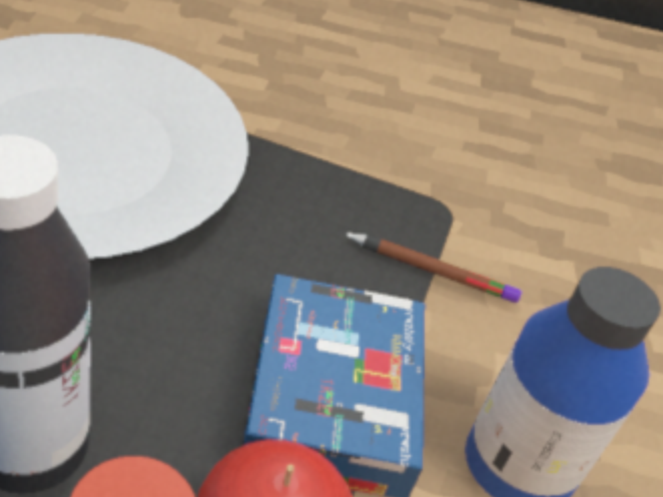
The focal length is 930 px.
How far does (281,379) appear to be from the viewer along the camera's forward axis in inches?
15.73

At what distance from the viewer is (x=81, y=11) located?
2.057 feet

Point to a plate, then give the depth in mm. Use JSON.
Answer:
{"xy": [99, 123], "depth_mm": 535}

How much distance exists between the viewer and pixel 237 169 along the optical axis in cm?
51.2

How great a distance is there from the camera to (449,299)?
1.621 feet

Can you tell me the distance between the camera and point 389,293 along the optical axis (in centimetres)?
48.6

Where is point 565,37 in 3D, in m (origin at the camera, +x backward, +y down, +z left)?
(-0.715, -0.160, -0.176)

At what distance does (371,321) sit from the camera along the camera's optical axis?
433mm

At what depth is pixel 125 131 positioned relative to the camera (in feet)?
1.75

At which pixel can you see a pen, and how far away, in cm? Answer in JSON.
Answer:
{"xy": [437, 267], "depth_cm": 49.7}

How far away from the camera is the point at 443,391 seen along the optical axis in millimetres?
449
